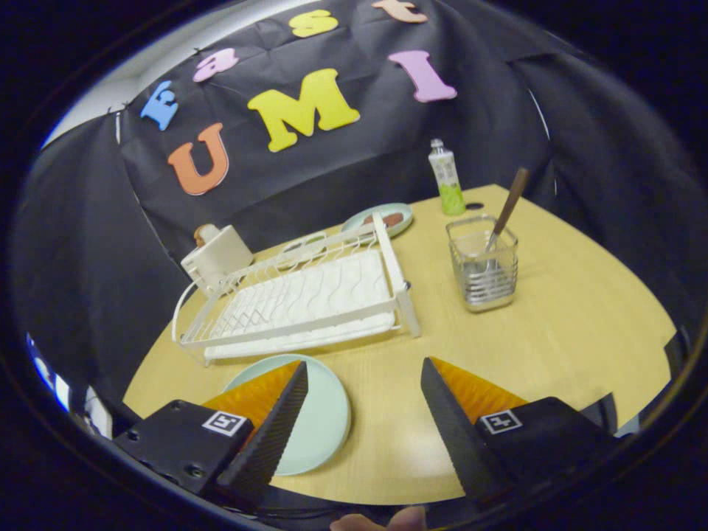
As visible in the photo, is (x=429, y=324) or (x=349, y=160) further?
(x=349, y=160)

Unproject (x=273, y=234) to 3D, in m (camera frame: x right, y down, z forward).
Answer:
(-0.322, -0.141, 0.911)

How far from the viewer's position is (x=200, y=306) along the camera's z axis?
2.057 feet

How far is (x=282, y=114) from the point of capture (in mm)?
657

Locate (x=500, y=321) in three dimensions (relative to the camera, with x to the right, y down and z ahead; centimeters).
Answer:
(17.5, 7.7, 23.9)

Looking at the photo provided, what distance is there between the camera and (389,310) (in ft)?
0.819

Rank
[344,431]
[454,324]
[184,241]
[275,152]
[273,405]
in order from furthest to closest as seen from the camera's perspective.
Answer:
[184,241]
[275,152]
[454,324]
[344,431]
[273,405]

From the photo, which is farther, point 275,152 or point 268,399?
point 275,152

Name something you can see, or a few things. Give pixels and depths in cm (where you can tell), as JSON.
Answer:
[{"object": "white dish rack", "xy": [307, 295], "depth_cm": 43.5}, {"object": "spoon", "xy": [507, 210]}, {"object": "clear basket", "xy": [483, 269]}, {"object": "pale green plate", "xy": [322, 420], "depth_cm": 19.6}, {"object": "wooden table", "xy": [551, 346], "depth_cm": 17.1}]

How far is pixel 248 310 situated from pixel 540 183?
1147mm

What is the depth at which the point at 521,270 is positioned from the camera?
11.50 inches

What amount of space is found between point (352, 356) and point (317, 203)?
0.700 metres

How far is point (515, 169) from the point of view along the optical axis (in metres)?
0.699

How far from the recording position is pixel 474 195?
69.1 centimetres

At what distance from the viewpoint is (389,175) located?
0.779 meters

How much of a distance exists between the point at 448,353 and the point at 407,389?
65 mm

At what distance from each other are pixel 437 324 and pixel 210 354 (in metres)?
0.383

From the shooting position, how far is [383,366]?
0.821ft
